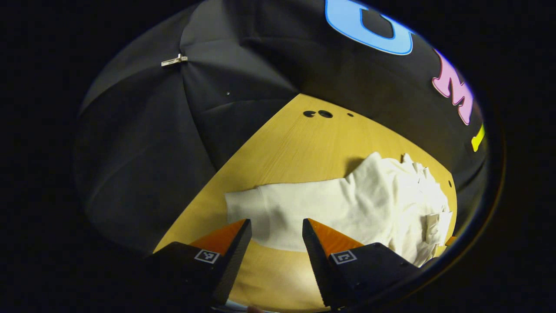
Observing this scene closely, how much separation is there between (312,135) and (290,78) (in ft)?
1.087

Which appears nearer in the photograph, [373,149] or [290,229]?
[290,229]

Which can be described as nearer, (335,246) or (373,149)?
(335,246)

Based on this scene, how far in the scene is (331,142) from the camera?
1.165ft

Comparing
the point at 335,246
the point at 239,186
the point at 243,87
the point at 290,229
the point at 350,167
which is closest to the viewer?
the point at 335,246

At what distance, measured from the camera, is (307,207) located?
219 mm

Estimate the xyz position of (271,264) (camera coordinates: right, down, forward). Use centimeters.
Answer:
(-0.8, 17.3, 14.7)

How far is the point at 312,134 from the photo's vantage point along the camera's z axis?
0.374 m

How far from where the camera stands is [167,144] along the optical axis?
36.5 centimetres

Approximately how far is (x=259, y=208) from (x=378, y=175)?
0.234 metres

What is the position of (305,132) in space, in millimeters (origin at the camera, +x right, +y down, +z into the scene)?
(78, -88, 377)

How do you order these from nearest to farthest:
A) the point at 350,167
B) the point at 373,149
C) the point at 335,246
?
the point at 335,246 < the point at 350,167 < the point at 373,149

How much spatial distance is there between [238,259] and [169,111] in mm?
487

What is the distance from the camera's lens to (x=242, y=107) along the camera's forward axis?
0.525 m

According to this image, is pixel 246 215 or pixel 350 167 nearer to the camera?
pixel 246 215

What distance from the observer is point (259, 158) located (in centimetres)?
29.7

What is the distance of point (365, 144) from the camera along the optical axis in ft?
1.207

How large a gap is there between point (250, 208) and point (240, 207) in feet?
0.053

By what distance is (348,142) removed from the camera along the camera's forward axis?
0.366 metres

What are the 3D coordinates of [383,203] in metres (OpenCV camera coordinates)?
(0.198, 0.092, 0.193)

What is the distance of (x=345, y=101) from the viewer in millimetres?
477

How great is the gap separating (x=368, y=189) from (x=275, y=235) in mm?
197

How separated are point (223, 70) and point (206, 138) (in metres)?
0.316
